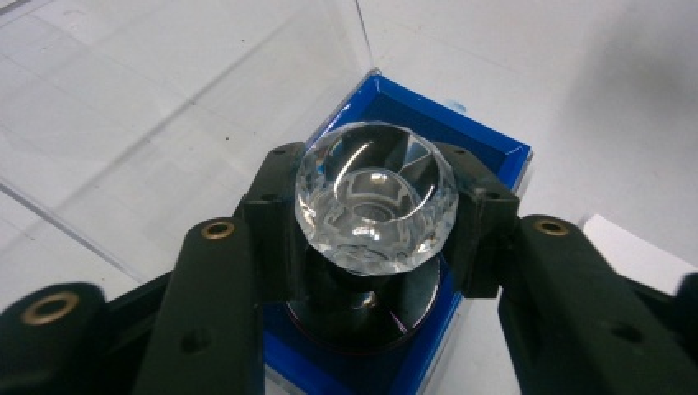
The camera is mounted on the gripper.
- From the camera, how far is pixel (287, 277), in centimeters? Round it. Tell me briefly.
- From the viewpoint of this photo, pixel (287, 277) is 8 cm away.
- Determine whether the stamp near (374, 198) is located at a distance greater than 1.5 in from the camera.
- yes
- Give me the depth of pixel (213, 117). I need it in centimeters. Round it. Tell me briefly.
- From the viewpoint of this photo, pixel (213, 117) is 18 cm away.
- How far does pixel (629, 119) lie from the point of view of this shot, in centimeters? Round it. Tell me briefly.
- Pixel (629, 119) has a depth from the camera of 20 cm.
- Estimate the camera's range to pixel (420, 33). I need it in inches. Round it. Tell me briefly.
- The distance between the lens and pixel (420, 33) is 9 in.
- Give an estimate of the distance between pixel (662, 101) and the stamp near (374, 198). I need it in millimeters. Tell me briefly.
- Going straight from pixel (662, 101) to the stamp near (374, 198) covers 219 mm.
